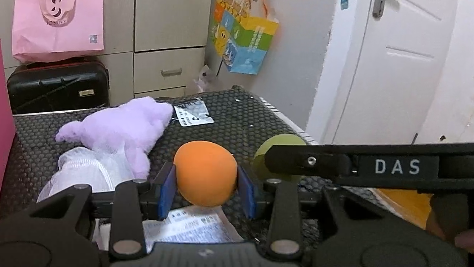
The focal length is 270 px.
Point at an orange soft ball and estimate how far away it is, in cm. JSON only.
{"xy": [204, 171], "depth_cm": 14.1}
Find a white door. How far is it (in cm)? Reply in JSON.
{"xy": [416, 27], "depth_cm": 75.2}
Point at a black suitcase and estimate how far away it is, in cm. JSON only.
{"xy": [56, 89], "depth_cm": 74.0}
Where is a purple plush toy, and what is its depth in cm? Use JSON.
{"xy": [125, 128], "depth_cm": 23.7}
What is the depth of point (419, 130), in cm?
112.9
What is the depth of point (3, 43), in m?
0.759
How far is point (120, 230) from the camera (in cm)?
6.7
